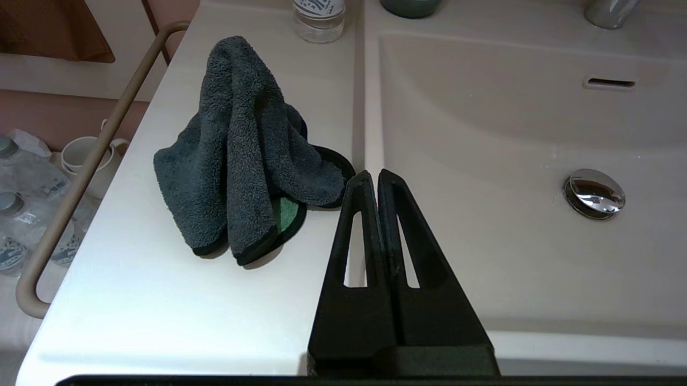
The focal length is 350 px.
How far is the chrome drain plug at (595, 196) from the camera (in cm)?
36.2
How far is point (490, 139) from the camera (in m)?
0.437
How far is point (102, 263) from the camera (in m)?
0.263
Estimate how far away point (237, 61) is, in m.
0.220
